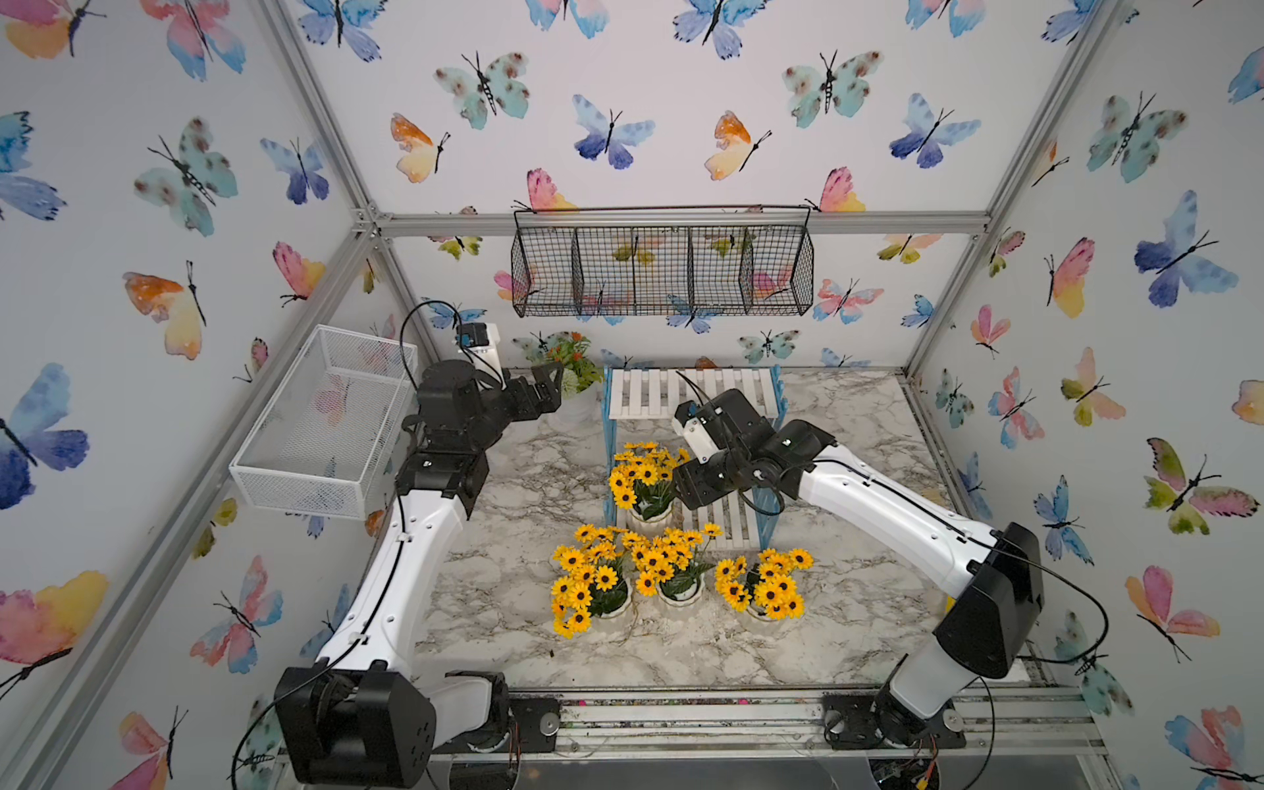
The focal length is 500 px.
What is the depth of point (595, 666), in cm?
81.2
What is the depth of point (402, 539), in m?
0.48
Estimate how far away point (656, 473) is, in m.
0.82
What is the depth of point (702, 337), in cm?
119.9
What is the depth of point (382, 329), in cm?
104.0
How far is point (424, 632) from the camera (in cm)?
84.6
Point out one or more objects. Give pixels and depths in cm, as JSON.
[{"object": "aluminium base rail", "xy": [697, 721], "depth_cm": 76.3}]
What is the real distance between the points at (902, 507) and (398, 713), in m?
0.48
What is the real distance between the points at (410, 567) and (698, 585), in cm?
49.3
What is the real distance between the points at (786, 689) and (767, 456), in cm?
46.2
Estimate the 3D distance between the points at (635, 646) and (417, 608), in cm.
46.6
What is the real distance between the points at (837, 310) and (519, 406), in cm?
80.1
